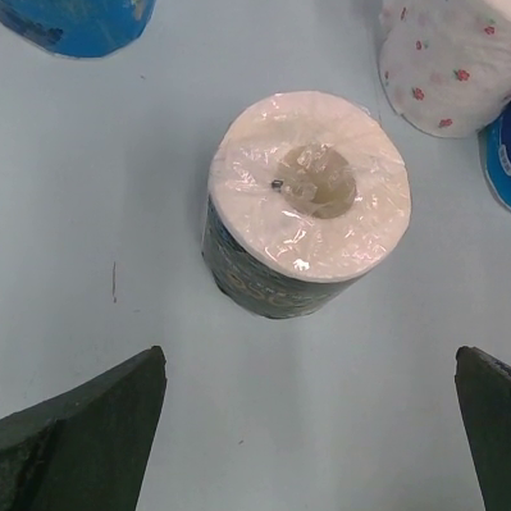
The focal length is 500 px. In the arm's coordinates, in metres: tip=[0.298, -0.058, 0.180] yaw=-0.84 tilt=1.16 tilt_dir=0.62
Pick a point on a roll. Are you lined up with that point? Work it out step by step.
Roll: pixel (308, 185)
Where the gripper would land if lowered vertically: (243, 396)
Error right in the picture ≈ 0.015 m
Error up in the picture ≈ 0.092 m
Picture right, in the arm's axes = (cos(yaw), sin(yaw)) = (cos(-0.84), sin(-0.84)) = (0.667, -0.745)
Picture up, in the arm's axes = (-sin(yaw), cos(yaw)) = (0.745, 0.667)
Move = error right × picture right + error up × picture up = 0.015 × (0.667, -0.745) + 0.092 × (0.745, 0.667) = (0.079, 0.050) m
Target = tip + move = (0.298, -0.058) + (0.079, 0.050) = (0.377, -0.008) m
Length of the move = √(0.079² + 0.050²) = 0.093 m
Lined up (within 0.02 m)? 0.093 ≥ 0.02, so no
